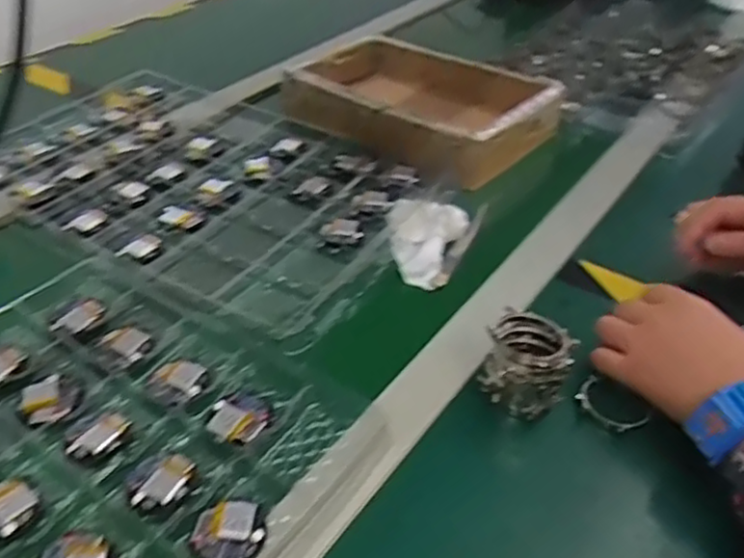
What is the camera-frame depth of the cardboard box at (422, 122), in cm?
79.7
